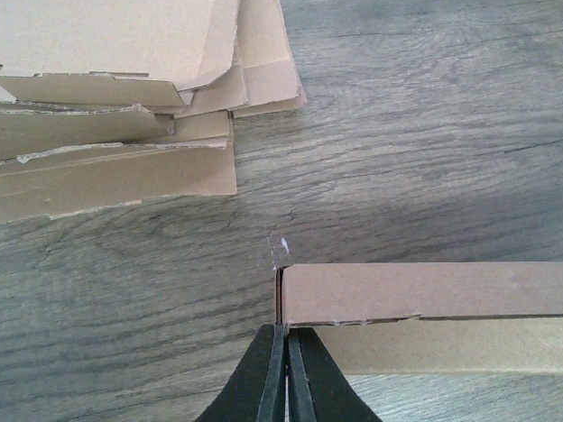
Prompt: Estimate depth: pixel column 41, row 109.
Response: 26.1 cm.

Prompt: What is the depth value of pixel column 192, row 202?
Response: 25.6 cm.

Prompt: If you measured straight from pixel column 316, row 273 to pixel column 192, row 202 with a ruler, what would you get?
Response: 17.5 cm.

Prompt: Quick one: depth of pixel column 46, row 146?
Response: 21.5 cm.

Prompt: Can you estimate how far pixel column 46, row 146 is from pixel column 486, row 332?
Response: 24.4 cm.

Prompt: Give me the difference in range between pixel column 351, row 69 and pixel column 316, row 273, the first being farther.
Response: 20.4 cm.

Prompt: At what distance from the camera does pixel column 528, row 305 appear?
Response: 8.6 cm.

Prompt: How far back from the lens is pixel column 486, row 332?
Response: 9.9 cm.

